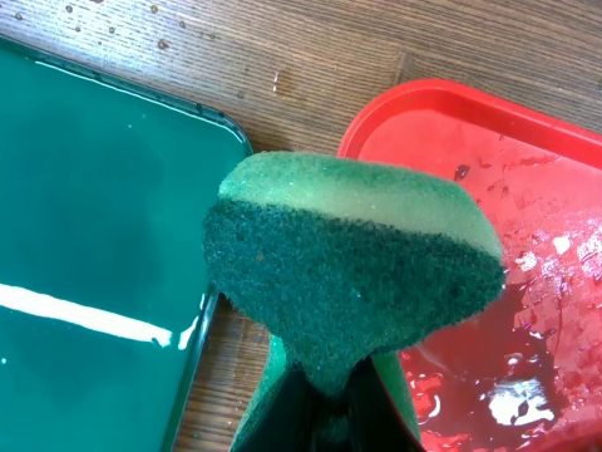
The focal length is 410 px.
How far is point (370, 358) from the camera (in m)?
0.09
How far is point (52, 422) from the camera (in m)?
0.25
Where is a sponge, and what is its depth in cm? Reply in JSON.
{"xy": [354, 246], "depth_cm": 6.9}
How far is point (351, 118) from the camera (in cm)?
21.8
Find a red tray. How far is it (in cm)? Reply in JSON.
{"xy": [536, 378], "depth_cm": 27.3}
